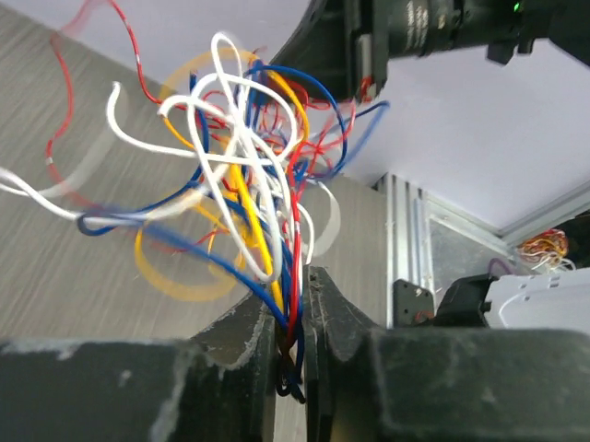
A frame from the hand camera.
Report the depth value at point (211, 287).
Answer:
44.7 centimetres
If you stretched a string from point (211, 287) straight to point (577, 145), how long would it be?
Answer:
59.1 centimetres
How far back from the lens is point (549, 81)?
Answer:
53.4 centimetres
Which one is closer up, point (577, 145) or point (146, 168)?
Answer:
point (146, 168)
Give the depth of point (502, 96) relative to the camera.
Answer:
56.1 centimetres
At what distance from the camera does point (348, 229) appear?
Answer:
59.6 centimetres
